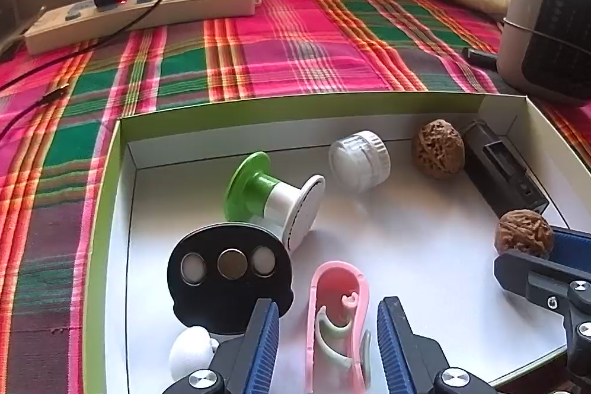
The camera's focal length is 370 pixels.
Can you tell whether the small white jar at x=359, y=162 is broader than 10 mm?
yes
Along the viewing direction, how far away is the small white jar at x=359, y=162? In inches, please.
6 in
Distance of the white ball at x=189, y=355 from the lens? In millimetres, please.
101 mm
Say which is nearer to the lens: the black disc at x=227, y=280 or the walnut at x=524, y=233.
the black disc
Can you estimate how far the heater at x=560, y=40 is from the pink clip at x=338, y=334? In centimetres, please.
28 cm
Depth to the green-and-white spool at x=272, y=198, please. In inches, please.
6 in
